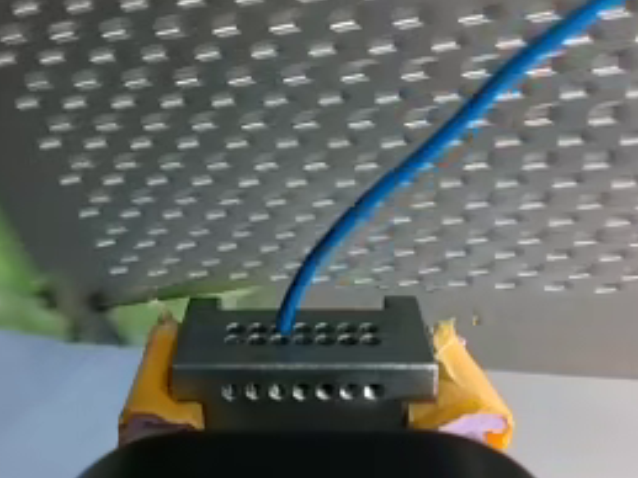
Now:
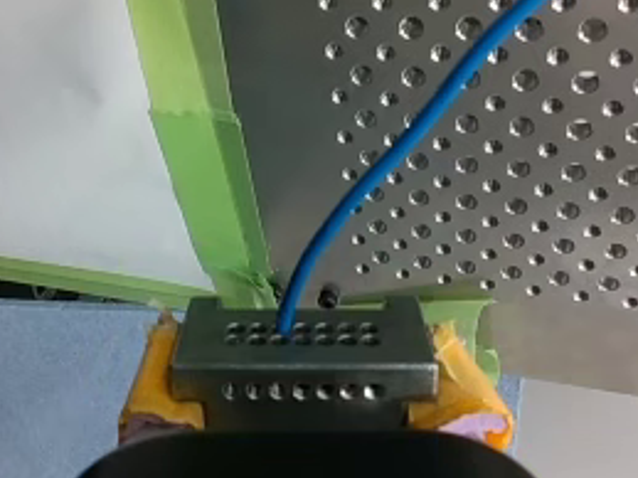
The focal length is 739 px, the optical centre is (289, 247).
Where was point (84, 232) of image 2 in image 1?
out of view
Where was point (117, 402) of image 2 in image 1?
out of view
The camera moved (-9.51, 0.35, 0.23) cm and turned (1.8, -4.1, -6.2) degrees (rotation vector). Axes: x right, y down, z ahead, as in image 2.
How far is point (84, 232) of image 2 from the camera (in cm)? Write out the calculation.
In image 1: out of view, so can't triangulate
Estimated depth ~ 42.8 cm
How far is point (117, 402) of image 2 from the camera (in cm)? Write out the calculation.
In image 1: out of view, so can't triangulate
Estimated depth ~ 51.1 cm
